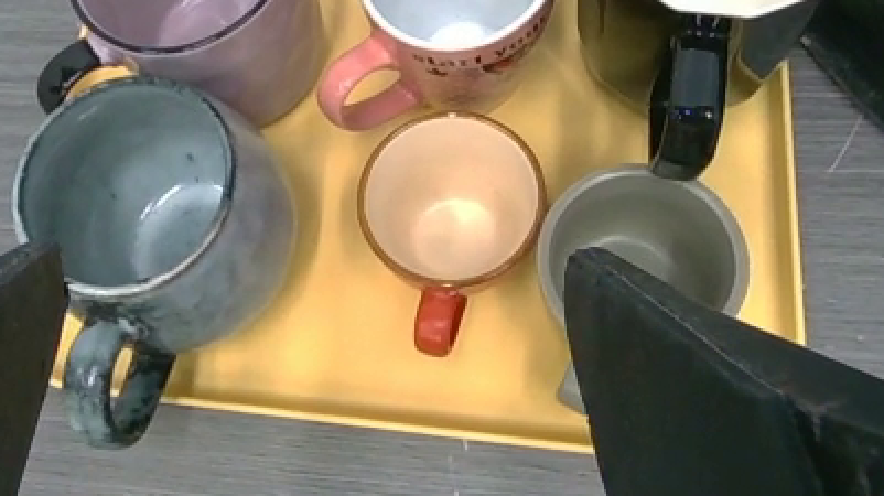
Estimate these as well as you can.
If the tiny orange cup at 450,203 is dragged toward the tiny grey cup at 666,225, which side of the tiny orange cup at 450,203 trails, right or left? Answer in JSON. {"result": "left"}
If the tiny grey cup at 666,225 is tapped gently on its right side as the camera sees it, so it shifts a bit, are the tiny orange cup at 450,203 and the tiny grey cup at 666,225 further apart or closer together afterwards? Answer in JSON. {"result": "closer together"}
